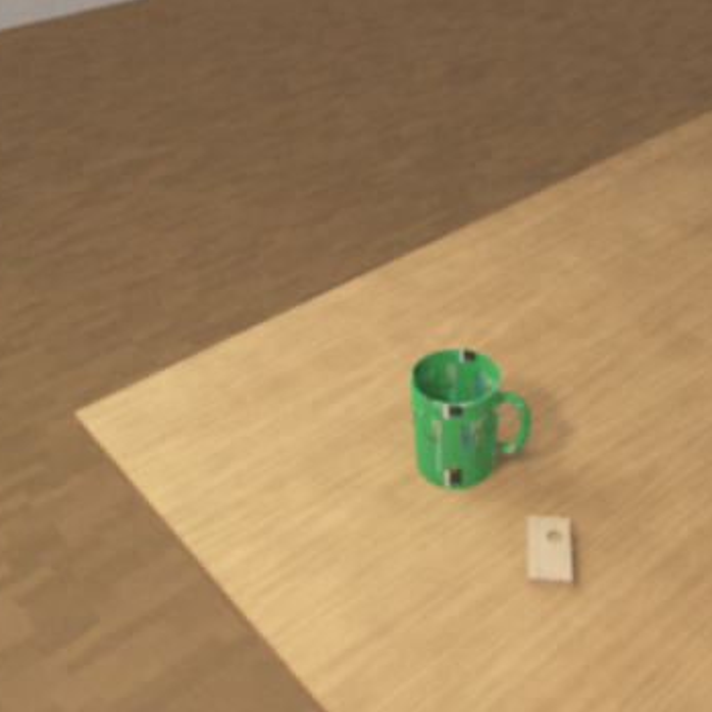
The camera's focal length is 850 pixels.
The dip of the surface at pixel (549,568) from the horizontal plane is 2°.
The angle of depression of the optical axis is 38°.
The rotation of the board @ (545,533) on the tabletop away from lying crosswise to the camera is 81°.
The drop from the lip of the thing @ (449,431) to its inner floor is 0.103 m.
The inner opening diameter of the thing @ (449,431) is 0.076 m.
